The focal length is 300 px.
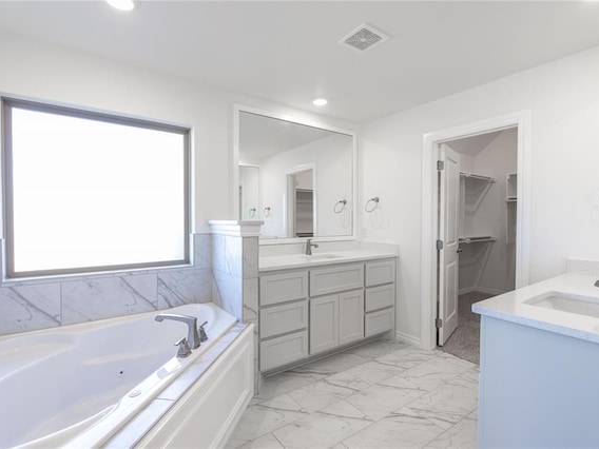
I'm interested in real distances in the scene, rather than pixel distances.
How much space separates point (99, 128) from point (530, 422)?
2.99 m

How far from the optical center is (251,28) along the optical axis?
180 centimetres

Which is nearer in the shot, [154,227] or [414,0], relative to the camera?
[414,0]

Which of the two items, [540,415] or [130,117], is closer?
[540,415]

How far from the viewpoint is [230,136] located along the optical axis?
2.65 m

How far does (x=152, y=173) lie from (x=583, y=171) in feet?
10.2

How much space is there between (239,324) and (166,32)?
190 centimetres

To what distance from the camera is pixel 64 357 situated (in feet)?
5.91

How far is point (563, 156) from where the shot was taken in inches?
81.4

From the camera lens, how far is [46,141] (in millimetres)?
2065

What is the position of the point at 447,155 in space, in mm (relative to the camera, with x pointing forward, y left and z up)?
(2970, -1457, 679)

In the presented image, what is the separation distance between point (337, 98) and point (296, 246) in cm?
148

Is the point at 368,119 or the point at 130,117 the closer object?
the point at 130,117

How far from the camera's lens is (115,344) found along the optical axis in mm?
2008

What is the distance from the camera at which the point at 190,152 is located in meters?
2.52

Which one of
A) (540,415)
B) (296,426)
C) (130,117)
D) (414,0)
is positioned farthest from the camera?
(130,117)

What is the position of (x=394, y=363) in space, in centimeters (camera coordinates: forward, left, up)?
(268, -85, -123)

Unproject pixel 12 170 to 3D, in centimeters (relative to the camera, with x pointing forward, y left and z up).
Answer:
(195, 184, 35)

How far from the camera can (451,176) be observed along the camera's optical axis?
3.05 meters

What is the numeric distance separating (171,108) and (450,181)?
2.64m

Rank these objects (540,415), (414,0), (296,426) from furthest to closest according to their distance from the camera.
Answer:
1. (296,426)
2. (414,0)
3. (540,415)

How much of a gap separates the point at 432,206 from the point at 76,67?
301 cm

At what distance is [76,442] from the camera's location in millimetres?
954
